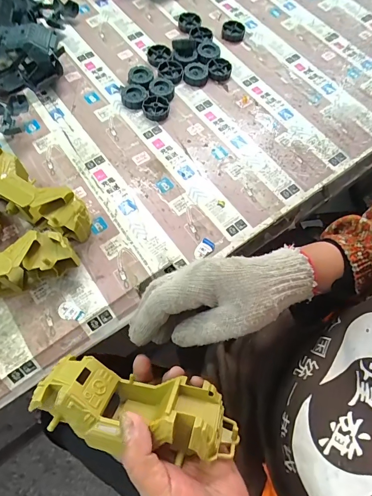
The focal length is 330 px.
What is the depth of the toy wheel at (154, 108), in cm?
48.2
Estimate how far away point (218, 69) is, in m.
0.499
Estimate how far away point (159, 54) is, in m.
0.520
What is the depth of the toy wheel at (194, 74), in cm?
51.7
